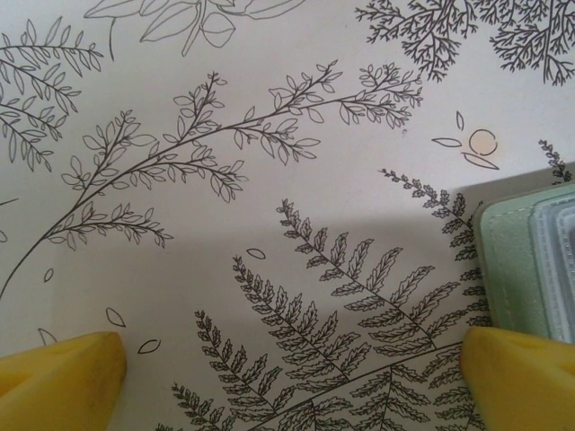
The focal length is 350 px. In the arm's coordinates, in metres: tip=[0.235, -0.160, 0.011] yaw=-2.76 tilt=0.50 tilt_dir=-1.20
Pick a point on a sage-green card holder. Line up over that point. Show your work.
Sage-green card holder: at (526, 231)
Where the gripper would land: (297, 343)
Offset right in the image ≈ 0.061 m
Offset up in the image ≈ 0.029 m
Image right, in the arm's axes = (cos(yaw), sin(yaw)) = (cos(-2.76), sin(-2.76)) = (-0.928, -0.372)
Image up, in the arm's axes = (-sin(yaw), cos(yaw)) = (0.372, -0.928)
Move = offset right × image right + offset up × image up = 0.061 × (-0.928, -0.372) + 0.029 × (0.372, -0.928) = (-0.046, -0.050) m
Goal = tip + move = (0.235, -0.160) + (-0.046, -0.050) = (0.189, -0.210) m
Length of the move = √((-0.046)² + (-0.050)²) = 0.068 m
Already lined up (within 0.02 m)? 0.068 ≥ 0.02, so no
